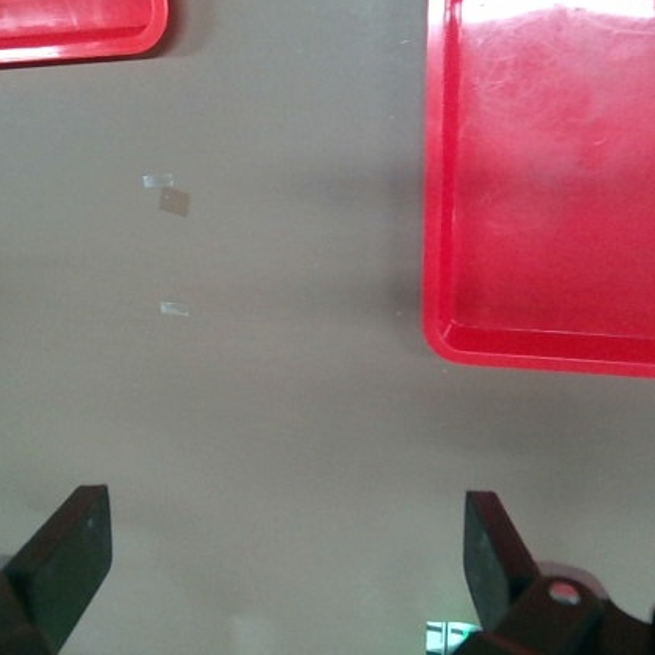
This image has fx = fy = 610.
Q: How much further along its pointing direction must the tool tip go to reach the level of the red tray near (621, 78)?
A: approximately 31.0 cm
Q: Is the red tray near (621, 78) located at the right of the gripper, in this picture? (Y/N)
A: Y
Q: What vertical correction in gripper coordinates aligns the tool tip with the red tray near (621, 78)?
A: 18.0 cm up
